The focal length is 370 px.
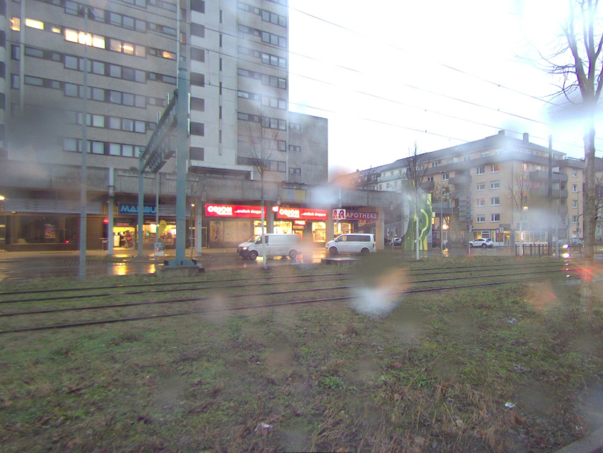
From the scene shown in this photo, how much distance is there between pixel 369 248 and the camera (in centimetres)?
3410

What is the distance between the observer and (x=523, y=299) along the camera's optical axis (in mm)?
7634

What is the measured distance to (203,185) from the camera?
109ft

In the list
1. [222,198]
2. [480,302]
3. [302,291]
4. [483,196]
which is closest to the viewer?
[480,302]

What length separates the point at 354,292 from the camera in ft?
28.8

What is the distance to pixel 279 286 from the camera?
32.8ft

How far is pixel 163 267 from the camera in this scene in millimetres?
12957

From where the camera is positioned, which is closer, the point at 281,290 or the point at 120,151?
the point at 281,290

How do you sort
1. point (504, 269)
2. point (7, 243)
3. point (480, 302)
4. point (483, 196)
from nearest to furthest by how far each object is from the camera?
point (480, 302) → point (504, 269) → point (7, 243) → point (483, 196)

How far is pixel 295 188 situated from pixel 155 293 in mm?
29334

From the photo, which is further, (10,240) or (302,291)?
(10,240)

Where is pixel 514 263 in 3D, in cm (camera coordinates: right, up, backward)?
(1044, -173, -1777)

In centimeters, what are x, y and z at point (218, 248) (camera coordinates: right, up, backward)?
(-774, -204, -3512)

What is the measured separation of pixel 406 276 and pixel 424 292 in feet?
10.8

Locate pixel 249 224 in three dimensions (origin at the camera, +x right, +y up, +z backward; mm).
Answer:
(-5851, 166, -42472)

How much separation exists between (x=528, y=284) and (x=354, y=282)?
4.85m

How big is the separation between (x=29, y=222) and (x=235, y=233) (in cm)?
2372

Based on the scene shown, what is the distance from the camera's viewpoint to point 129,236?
37.2m

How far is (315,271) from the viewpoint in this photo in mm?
13373

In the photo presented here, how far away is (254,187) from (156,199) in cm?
859

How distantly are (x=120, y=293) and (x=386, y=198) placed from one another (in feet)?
122

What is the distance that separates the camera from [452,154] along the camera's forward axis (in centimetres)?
7246

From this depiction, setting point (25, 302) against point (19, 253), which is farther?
point (19, 253)
